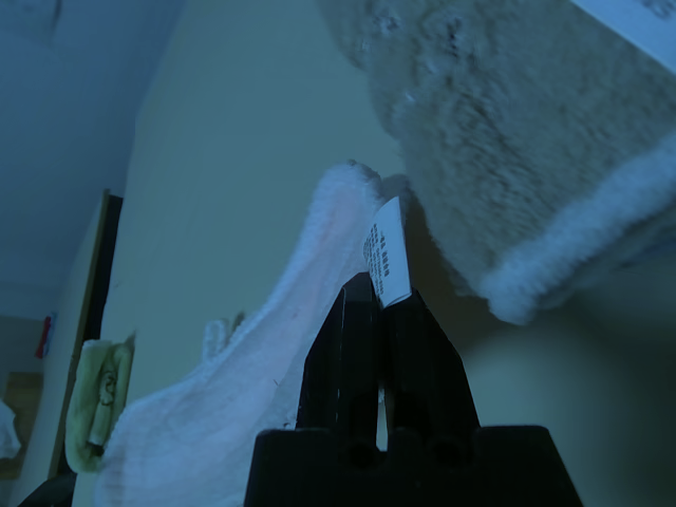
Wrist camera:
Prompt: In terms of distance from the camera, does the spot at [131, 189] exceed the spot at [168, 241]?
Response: Yes

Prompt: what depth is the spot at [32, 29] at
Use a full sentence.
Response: Seen from the camera, the spot at [32, 29] lies at a depth of 109.0 cm.

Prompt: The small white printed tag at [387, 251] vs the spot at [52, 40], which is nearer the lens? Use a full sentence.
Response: The small white printed tag at [387, 251] and the spot at [52, 40] differ in depth, and the closer of them is the small white printed tag at [387, 251].

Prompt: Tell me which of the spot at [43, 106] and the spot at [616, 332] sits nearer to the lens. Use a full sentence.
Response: Measured from the camera, the closer of the spot at [43, 106] and the spot at [616, 332] is the spot at [616, 332].

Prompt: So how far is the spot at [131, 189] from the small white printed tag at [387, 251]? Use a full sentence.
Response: The segment joining the spot at [131, 189] and the small white printed tag at [387, 251] has a length of 106.2 cm.

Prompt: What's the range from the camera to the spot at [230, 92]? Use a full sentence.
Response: The distance between the lens and the spot at [230, 92] is 52.2 cm.

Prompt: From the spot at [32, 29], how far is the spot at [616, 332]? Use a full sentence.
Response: The real-world distance between the spot at [32, 29] and the spot at [616, 332] is approximately 144.5 cm.

